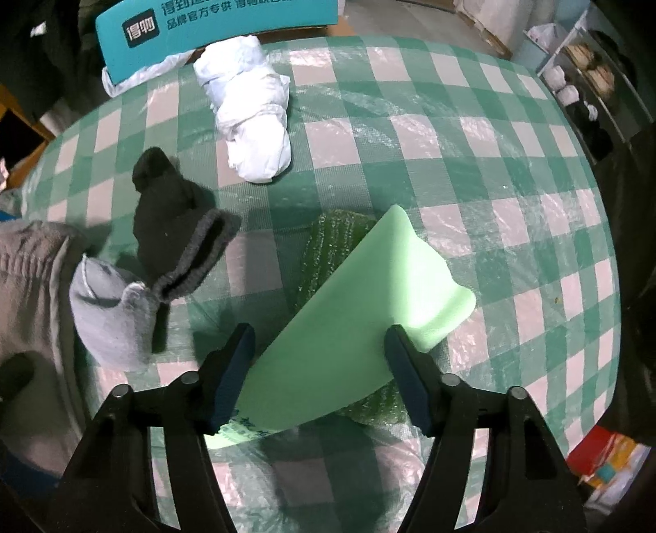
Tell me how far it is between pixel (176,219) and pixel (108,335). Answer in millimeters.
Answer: It comes to 63 mm.
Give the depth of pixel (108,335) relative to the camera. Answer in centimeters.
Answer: Depth: 8.2 cm.
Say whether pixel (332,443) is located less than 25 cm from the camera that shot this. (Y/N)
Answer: Y
